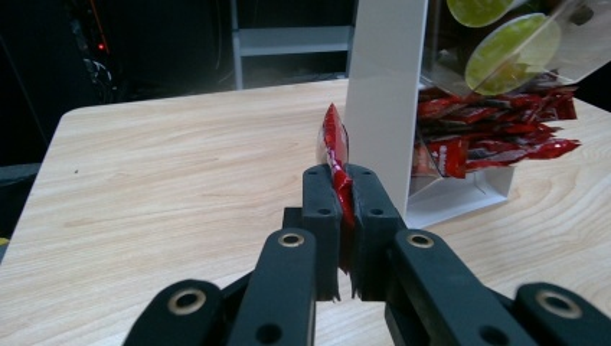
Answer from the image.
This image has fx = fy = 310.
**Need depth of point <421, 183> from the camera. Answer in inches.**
10.1 in.

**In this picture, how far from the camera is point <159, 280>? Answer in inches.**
9.3 in.

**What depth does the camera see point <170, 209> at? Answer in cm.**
29.3 cm.

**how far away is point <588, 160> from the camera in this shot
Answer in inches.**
15.6 in.

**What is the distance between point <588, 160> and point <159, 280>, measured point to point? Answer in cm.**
50.8 cm.

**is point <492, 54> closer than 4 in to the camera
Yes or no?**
No.

